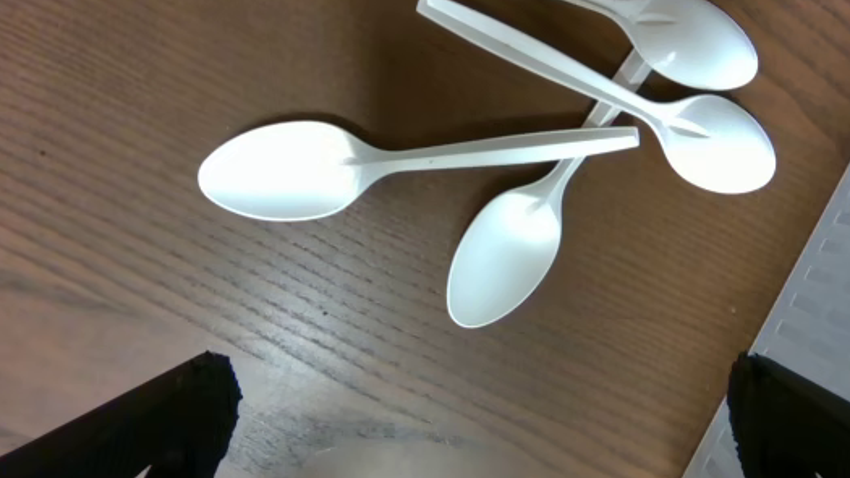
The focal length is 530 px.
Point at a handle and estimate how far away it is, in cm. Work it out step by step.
Location: (546, 146)
Opposite edges: (378, 165), (637, 136)
Size in pixels = sqrt((637 - 378)**2 + (165 - 136)**2) = 261 px
True size ~ 10.3 cm
Depth = focal length * true size / size in pixels = 530 * 10.3 / 261 = 20.9 cm
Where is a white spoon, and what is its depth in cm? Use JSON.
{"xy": [287, 172], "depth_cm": 19.8}
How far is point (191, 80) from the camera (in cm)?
20.1
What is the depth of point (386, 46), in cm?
20.7
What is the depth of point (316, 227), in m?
0.212
